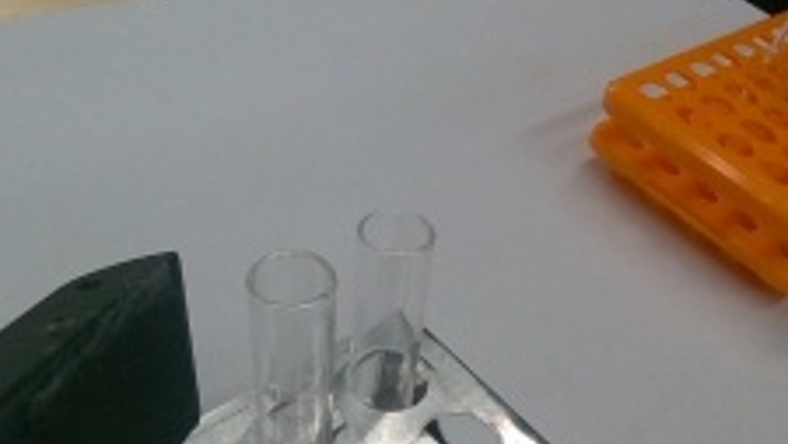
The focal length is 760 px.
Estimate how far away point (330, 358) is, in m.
0.14
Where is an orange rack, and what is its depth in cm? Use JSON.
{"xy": [782, 148], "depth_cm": 33.8}
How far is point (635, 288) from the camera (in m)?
0.32
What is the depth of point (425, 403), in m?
0.17
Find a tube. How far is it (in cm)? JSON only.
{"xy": [397, 235], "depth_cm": 15.0}
